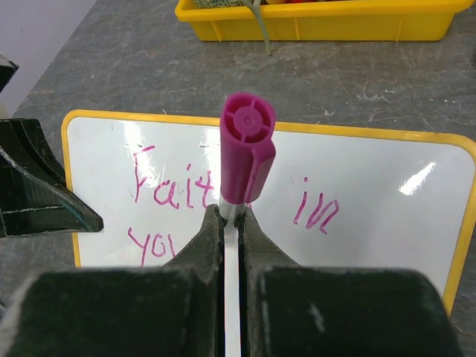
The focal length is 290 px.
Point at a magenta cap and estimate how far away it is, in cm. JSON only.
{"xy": [248, 118], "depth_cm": 6.2}
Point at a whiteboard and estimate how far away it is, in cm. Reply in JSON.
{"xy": [352, 197], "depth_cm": 18.0}
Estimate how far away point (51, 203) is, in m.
0.251
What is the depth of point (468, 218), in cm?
16.2
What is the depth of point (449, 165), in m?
0.159
